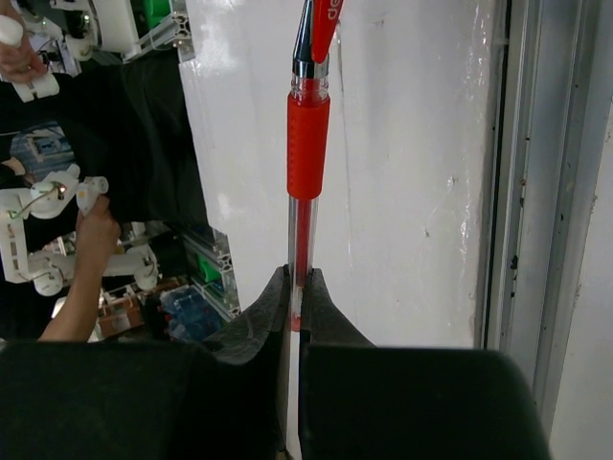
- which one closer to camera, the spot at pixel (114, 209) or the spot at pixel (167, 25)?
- The spot at pixel (167, 25).
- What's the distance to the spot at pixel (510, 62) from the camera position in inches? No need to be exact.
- About 9 in.
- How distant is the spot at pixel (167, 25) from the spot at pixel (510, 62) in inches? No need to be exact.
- About 22 in.
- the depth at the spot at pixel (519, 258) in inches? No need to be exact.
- About 11 in.
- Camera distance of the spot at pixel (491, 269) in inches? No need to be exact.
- About 12 in.
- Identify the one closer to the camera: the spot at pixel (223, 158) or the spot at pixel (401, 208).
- The spot at pixel (401, 208).
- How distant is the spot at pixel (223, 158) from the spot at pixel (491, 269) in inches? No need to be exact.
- About 18 in.
